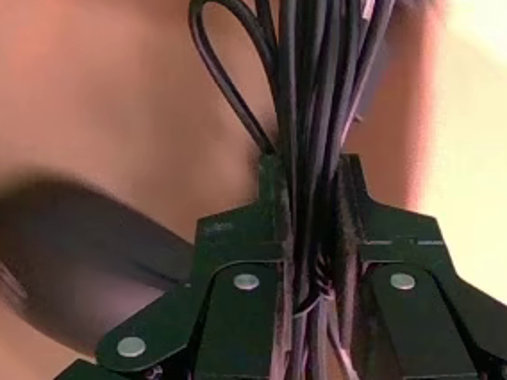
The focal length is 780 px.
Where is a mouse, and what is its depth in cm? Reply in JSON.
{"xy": [84, 259], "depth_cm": 27.6}
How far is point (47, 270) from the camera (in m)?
0.272
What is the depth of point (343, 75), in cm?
14.7
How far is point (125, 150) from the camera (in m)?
0.297
